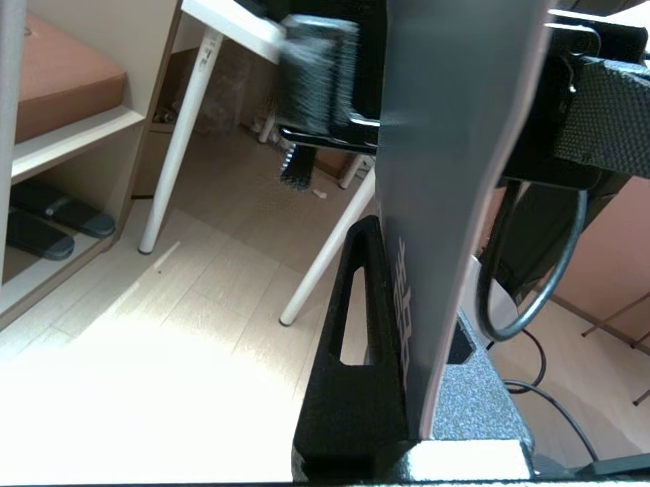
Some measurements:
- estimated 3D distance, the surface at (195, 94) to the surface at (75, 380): 681 millimetres
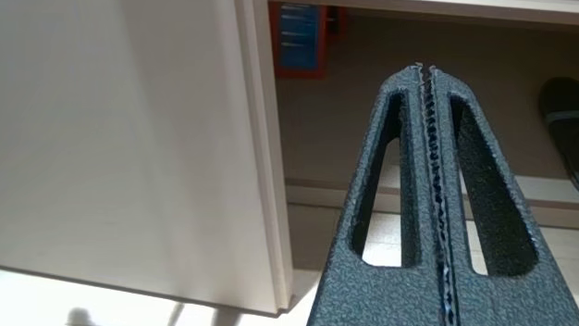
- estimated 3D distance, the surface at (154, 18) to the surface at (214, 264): 394 millimetres
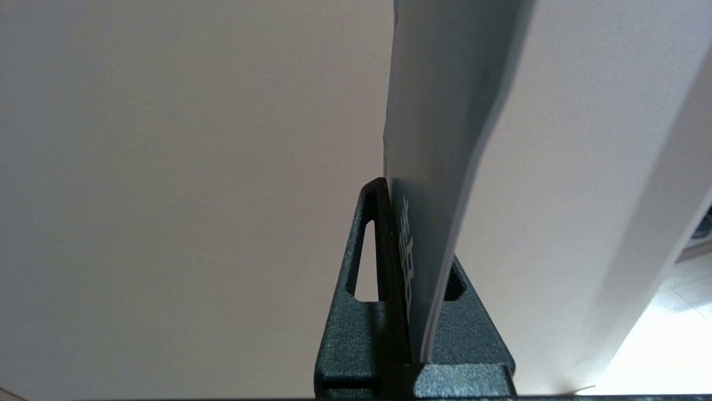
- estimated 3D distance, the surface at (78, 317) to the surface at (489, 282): 489 millimetres
